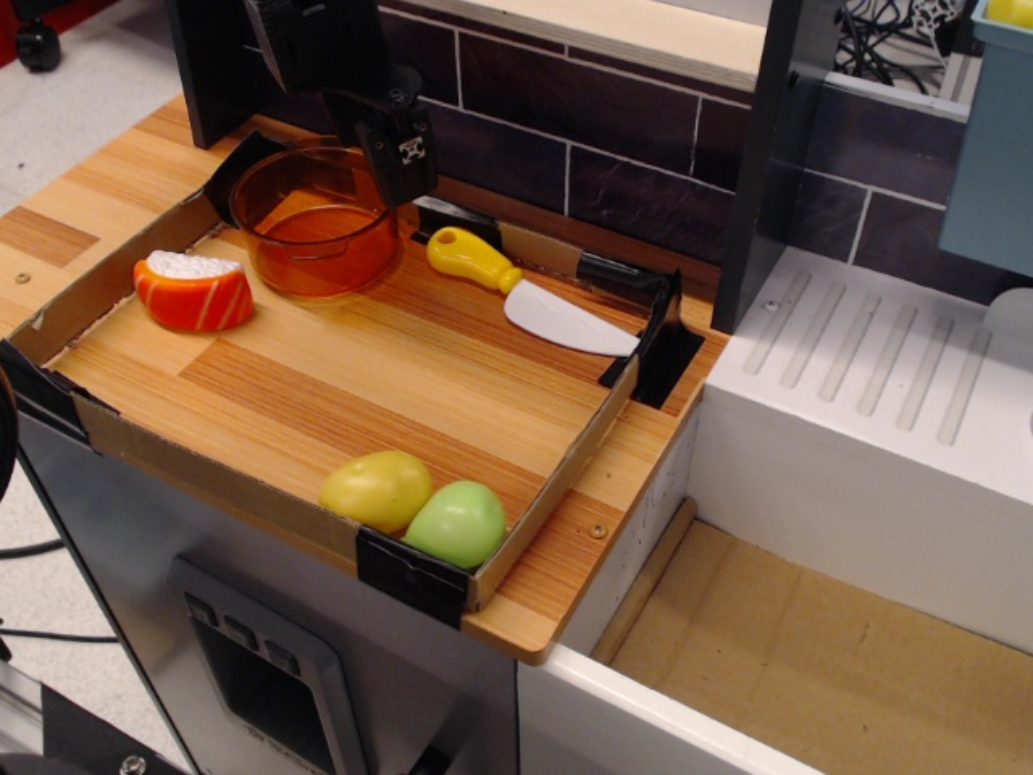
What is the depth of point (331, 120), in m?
0.47
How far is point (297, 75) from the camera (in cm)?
40.5
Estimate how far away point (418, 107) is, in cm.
41.5
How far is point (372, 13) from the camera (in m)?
0.40
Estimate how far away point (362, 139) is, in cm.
41.8
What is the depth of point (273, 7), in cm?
38.1
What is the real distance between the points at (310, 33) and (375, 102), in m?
0.04
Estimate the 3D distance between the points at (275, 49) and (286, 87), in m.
0.02
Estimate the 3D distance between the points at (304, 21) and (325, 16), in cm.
0.9
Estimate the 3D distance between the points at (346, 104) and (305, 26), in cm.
8.0
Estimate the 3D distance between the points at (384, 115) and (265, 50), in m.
0.06
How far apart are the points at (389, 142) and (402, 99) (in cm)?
2.5
